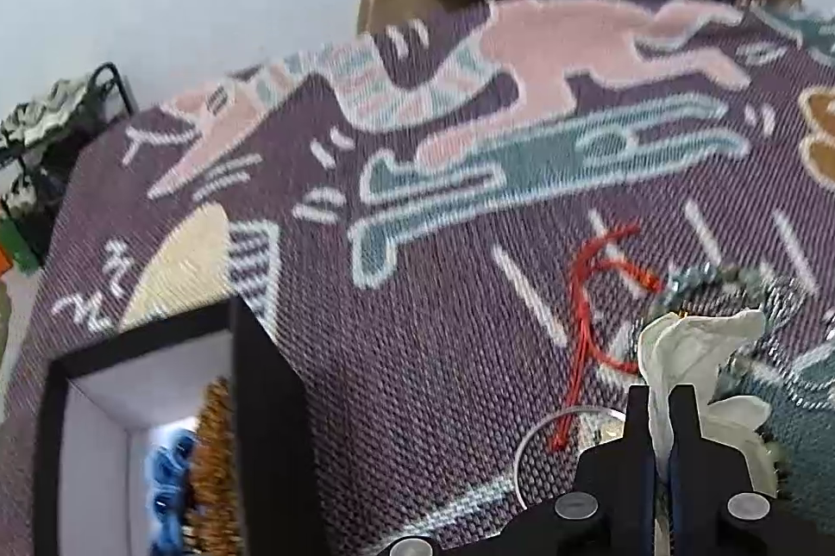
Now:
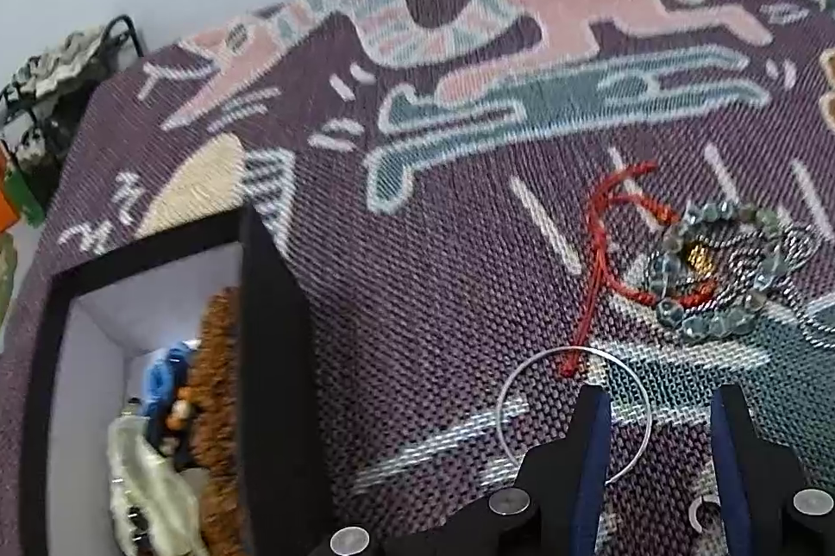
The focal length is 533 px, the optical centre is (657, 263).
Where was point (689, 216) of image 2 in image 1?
[672, 283]
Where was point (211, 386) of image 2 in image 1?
[214, 482]
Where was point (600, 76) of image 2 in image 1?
[578, 134]
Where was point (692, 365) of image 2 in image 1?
hidden
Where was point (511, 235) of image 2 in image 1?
[496, 308]
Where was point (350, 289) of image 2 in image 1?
[341, 367]
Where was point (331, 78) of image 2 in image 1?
[311, 143]
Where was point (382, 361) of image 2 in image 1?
[377, 440]
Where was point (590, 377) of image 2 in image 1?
[580, 450]
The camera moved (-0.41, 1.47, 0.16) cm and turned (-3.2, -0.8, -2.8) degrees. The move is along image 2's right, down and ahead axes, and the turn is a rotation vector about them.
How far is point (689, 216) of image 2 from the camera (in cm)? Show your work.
Match in image 1: (672, 283)
Lens distortion: small
Without the rotation = (672, 283) rotated by (3.2, 0.8, 2.8) degrees = (679, 254)
Parallax in y = 254 - 216 = 38 px
Pixels from centre = 254 - 263 = -9 px
Depth = (focal length · move down - pixels from centre · move ahead) / parallax = (533 · 1.47 - (-9) · 0.16) / 38 = (783.51 - (-1.44)) / 38 = 784.95 / 38 = 20.7 cm
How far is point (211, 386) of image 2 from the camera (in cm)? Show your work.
Match in image 1: (214, 482)
Lens distortion: too large to triangulate
Depth ≈ 9.5 cm
